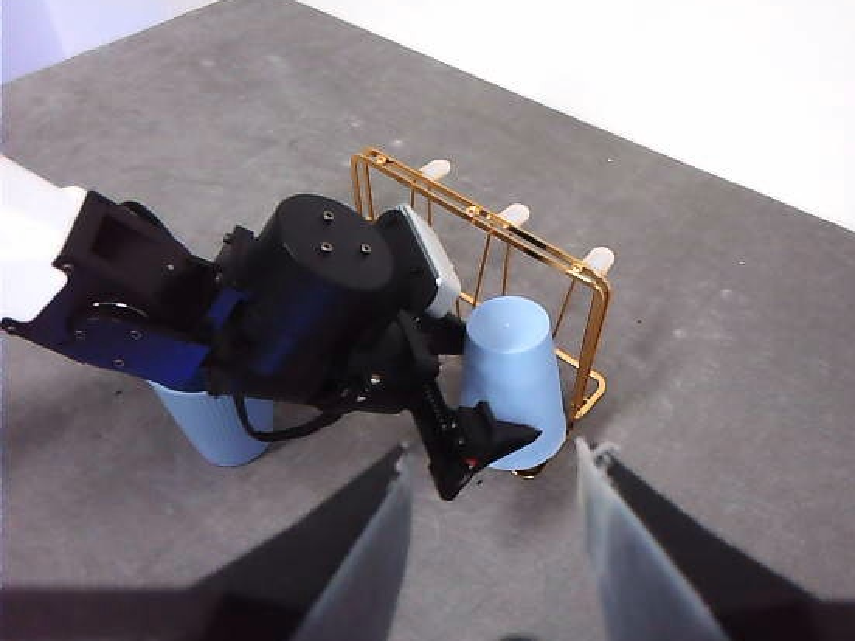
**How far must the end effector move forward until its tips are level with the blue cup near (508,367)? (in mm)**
Roughly 283 mm

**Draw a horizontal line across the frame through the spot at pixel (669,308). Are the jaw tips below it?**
Yes

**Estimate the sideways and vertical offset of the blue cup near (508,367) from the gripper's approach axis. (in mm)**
Left: 1 mm; down: 105 mm

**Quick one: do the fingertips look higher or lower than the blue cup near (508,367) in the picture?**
Lower

